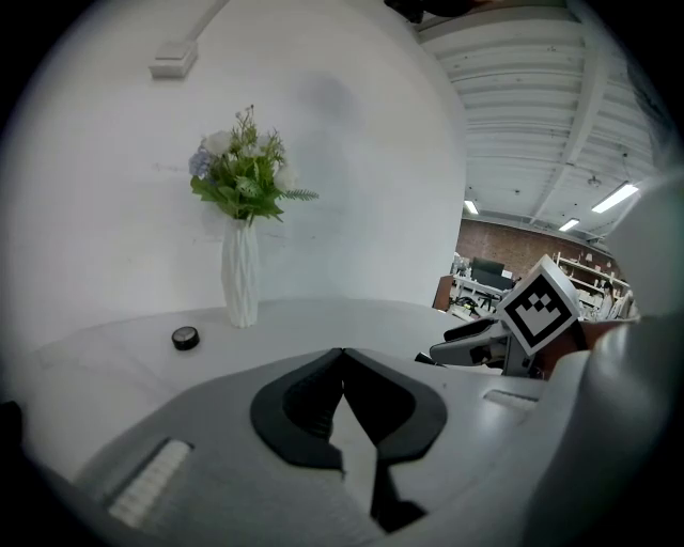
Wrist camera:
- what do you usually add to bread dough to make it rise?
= yeast
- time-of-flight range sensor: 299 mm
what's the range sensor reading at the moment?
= the range sensor reads 299 mm.
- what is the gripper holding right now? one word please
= nothing
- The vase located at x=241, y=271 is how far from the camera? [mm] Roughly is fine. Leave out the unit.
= 256
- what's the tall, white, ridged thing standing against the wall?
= it's a white vase.
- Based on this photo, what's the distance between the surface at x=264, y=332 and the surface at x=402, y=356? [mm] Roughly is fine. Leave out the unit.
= 279
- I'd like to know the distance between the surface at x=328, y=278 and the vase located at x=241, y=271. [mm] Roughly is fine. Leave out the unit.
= 301
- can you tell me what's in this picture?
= a robot gripper's black fingers point toward a white table with a vase of flowers and a small black round object, with another device bearing a square marker on the right and an office in the background.
